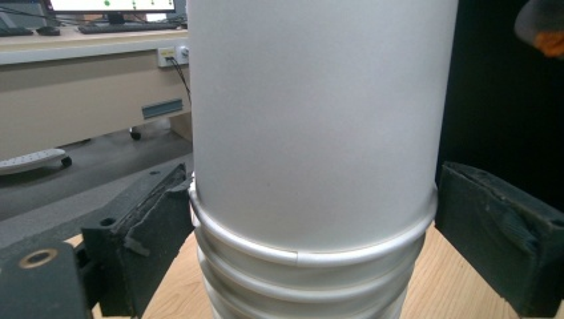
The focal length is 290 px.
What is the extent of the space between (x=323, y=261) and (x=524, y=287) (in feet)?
0.15

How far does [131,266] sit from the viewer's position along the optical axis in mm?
66

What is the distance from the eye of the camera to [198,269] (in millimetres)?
358

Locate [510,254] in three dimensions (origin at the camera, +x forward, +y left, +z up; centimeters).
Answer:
(6.8, -5.4, -2.3)

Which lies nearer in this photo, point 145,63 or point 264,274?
point 264,274

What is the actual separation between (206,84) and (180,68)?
1526 millimetres

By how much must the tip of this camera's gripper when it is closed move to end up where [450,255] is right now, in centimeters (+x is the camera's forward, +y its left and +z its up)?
(26.7, -21.3, -12.0)

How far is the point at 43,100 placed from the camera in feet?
3.71

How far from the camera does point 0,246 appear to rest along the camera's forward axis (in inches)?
46.24

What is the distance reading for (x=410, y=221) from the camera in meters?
0.07

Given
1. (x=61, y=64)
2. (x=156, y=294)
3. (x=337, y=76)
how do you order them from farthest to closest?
(x=61, y=64), (x=156, y=294), (x=337, y=76)

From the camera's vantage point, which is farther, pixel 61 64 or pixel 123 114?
pixel 123 114

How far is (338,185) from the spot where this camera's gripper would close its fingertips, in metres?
0.05

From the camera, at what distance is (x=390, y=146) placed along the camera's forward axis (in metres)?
0.06

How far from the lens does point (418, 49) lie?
0.06 metres

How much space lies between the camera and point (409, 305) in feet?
1.04

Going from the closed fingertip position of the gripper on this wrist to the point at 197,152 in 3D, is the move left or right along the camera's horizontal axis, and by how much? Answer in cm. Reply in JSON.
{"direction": "left", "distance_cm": 3.1}

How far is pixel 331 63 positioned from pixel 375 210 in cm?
3.4

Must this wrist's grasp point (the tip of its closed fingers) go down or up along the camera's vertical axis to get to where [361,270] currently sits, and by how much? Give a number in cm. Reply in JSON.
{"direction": "down", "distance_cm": 1.9}

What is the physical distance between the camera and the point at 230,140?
0.06 metres

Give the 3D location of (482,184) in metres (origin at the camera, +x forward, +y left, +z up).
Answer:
(0.078, -0.054, -0.007)

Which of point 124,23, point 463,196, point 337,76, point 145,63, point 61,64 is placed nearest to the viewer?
point 337,76

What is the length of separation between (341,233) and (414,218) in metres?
0.02

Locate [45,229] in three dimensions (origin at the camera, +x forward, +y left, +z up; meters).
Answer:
(1.259, 1.040, -0.306)

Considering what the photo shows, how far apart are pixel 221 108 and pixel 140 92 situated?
150.2 centimetres

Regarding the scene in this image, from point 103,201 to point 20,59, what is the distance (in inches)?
27.43

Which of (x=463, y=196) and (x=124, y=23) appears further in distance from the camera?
(x=124, y=23)
